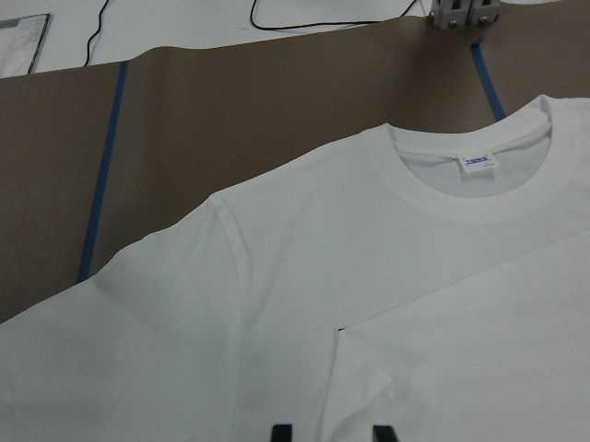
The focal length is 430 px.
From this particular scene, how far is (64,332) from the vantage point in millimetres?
351

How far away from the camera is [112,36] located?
0.719m

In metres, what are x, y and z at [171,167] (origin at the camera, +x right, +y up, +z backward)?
(-0.125, 0.053, -0.427)

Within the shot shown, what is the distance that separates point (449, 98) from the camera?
1.414 ft

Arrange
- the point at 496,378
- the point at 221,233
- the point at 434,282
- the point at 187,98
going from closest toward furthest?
1. the point at 496,378
2. the point at 434,282
3. the point at 221,233
4. the point at 187,98

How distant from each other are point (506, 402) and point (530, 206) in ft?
0.537

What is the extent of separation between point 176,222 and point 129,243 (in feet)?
0.150

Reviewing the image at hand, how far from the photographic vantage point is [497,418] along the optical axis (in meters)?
0.284

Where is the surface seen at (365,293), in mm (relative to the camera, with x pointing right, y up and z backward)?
(55, -59, -339)

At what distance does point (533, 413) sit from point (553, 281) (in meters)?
0.101

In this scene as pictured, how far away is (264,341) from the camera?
32.9cm

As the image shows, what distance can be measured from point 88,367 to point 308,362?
173 millimetres

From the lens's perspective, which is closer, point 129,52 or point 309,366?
point 309,366

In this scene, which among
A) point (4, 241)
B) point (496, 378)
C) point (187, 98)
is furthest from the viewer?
point (187, 98)

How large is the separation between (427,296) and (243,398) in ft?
0.519

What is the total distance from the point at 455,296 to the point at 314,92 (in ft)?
0.839

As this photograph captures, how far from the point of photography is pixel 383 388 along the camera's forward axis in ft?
0.993

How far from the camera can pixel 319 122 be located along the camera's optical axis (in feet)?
1.426

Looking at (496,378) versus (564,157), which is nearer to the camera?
(496,378)

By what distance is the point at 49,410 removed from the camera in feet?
1.054

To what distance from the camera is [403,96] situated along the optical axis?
43.9 centimetres

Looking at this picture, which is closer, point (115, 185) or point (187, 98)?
point (115, 185)

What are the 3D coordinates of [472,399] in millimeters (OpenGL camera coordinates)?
(121, -123, -292)
